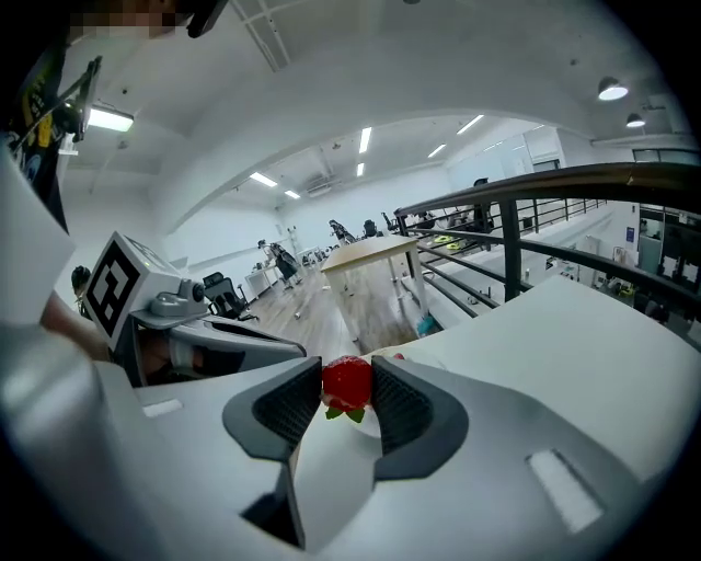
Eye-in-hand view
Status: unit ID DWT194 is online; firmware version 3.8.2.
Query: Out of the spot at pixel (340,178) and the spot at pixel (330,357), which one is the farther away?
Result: spot at pixel (340,178)
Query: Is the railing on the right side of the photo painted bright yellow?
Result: No, the railing on the right is black or dark in colour.
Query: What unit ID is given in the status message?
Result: The unit ID given is DWT194.
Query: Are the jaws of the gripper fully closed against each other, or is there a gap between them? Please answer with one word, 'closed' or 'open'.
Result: Open
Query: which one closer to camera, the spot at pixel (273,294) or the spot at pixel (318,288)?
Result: spot at pixel (318,288)
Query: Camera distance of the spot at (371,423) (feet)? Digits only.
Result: 0.6
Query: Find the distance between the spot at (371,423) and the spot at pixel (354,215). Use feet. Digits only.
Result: 19.5
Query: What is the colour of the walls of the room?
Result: The walls of the room are white.
